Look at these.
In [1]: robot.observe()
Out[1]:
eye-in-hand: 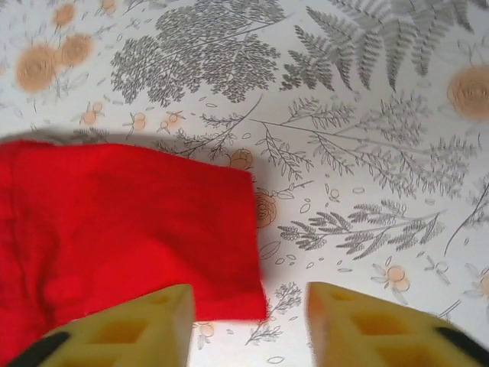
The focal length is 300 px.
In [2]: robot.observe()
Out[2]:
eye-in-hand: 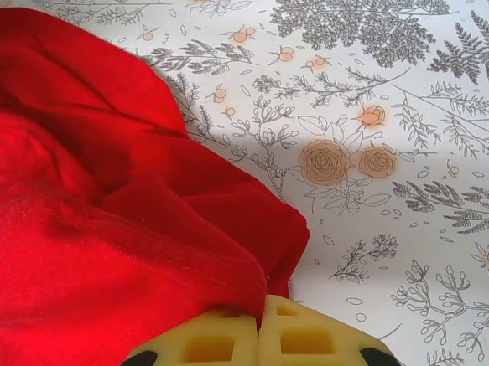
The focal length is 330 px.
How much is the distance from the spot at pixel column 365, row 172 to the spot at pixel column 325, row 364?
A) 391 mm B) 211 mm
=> B
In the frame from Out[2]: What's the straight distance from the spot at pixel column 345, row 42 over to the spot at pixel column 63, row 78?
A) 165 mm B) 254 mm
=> B
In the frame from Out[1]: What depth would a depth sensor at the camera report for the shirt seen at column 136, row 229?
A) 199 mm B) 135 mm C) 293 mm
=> A
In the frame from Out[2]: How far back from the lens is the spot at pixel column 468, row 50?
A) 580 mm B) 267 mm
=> B
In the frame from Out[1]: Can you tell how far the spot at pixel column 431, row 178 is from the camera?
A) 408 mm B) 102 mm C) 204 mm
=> C
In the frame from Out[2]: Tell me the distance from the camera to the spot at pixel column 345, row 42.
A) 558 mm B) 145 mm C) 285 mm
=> C
